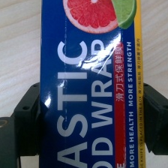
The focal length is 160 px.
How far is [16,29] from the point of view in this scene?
12.4 centimetres

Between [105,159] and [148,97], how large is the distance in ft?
0.125

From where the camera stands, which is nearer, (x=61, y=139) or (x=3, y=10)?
(x=61, y=139)

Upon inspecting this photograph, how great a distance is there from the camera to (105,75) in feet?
0.283

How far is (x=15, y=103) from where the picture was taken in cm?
12.2

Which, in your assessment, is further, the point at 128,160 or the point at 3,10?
the point at 3,10

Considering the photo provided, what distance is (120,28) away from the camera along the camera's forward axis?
0.090m

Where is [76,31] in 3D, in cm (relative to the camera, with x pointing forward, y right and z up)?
(8.8, -0.4, 2.9)

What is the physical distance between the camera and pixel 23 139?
0.242ft

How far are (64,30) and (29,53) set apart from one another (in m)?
0.051

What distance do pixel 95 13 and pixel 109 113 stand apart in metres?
0.055

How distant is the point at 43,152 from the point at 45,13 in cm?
7.3

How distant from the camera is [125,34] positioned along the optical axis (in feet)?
0.296

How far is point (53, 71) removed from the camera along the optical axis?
0.278ft

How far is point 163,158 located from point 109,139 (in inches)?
3.72

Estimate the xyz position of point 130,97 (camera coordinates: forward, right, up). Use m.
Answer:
(0.087, 0.024, -0.007)

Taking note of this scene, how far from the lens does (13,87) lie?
122 millimetres

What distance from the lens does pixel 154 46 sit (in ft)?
0.497

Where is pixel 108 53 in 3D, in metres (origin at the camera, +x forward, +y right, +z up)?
(0.088, 0.013, 0.016)

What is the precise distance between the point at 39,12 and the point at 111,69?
0.271 ft
